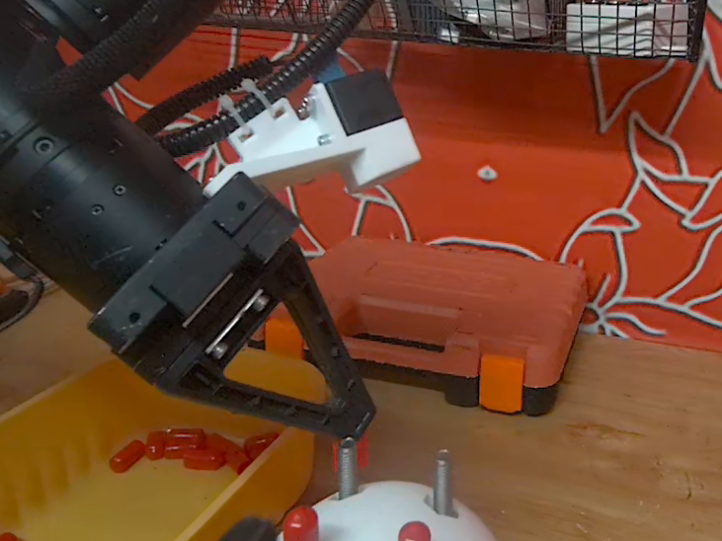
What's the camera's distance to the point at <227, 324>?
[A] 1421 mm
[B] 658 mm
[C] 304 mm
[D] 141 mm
C
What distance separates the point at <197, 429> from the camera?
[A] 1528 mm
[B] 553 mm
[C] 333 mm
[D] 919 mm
B
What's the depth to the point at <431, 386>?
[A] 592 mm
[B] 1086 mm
A
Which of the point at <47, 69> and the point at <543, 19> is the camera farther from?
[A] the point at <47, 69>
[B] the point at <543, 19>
B
